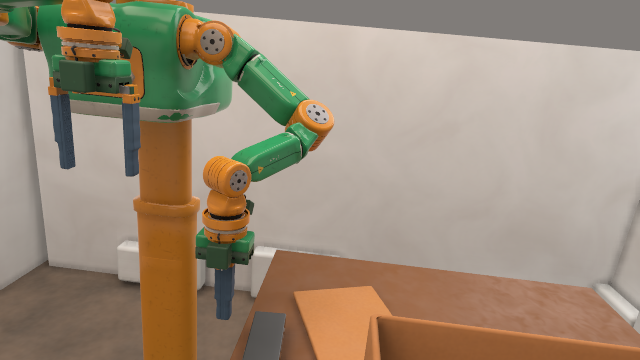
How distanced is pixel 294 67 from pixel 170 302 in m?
1.128

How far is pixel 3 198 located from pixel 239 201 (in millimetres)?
1904

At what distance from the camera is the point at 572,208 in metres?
1.840

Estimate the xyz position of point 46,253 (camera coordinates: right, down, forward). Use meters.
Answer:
(-1.515, 0.407, 2.214)

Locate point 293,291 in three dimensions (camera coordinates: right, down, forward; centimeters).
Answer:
(-5.0, 21.1, 75.7)

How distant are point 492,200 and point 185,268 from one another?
1.428 m

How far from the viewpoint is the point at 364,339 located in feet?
2.073

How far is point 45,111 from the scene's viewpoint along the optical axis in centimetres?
192.6

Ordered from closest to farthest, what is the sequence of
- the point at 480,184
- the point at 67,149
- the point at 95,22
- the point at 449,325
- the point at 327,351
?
the point at 449,325, the point at 95,22, the point at 67,149, the point at 327,351, the point at 480,184

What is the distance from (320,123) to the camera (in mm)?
685

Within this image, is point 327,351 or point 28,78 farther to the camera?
point 28,78

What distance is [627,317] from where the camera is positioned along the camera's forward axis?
169.8 cm

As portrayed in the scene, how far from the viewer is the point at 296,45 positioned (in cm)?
174.1

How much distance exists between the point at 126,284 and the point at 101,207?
418mm

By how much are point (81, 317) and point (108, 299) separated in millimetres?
154

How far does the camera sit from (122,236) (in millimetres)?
2084

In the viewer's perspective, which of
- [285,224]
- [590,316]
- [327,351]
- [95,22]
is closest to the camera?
[95,22]

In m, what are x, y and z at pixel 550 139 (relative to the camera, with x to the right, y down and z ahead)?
(1.015, -0.178, 1.761)

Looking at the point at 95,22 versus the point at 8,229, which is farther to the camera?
the point at 8,229

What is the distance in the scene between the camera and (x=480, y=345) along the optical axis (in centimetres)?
43.8

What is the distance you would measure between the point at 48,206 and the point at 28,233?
173 mm

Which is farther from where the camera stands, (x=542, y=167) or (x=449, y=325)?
(x=542, y=167)

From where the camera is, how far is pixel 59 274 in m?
2.104
